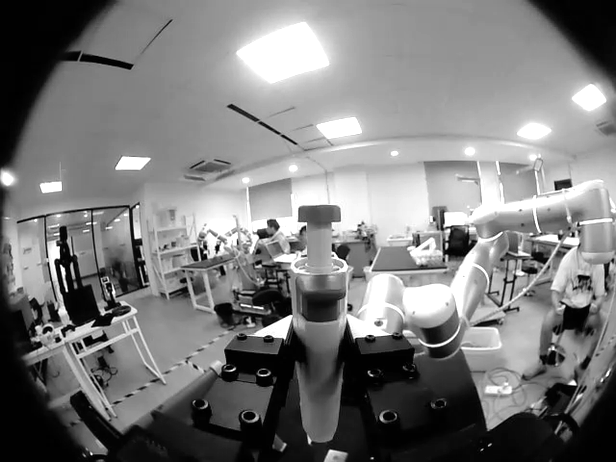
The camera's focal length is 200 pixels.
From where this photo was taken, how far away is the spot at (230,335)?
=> 2.13 m
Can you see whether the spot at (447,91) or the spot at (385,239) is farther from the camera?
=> the spot at (385,239)
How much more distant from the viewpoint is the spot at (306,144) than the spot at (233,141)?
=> 0.77 m
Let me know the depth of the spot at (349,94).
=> 1.88 m
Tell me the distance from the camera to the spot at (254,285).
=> 2.87 m
